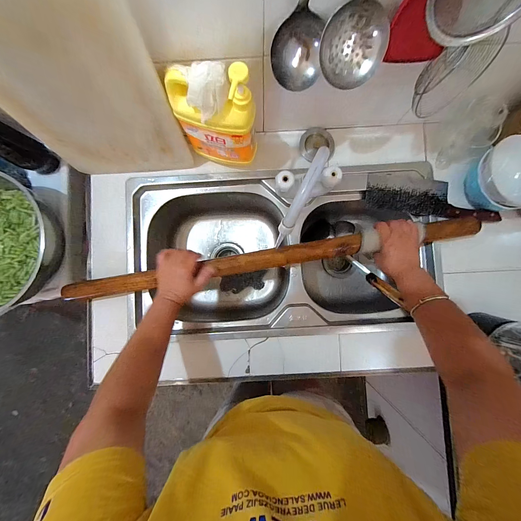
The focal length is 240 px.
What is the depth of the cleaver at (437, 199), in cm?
56.3
